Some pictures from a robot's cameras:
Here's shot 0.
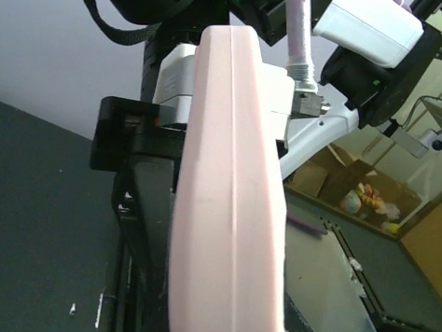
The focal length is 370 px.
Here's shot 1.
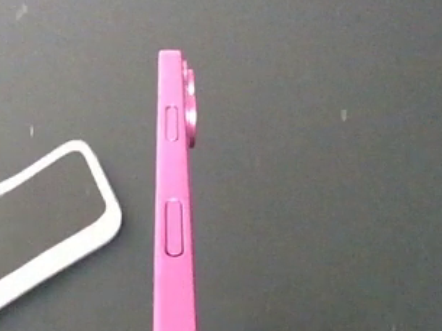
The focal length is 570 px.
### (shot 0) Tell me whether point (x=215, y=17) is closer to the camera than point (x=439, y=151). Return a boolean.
True

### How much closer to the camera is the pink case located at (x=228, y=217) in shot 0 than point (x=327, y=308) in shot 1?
0.170 meters

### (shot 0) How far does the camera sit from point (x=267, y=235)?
0.061 meters

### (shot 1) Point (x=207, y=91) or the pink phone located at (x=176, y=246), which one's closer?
The pink phone located at (x=176, y=246)

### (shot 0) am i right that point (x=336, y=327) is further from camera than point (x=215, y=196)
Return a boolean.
True

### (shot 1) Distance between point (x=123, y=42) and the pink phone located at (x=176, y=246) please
0.321 meters

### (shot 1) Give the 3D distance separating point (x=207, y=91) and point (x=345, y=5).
0.093 meters

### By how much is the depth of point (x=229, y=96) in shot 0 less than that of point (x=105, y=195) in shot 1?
0.222 meters

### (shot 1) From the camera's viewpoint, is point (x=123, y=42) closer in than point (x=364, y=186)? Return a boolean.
False

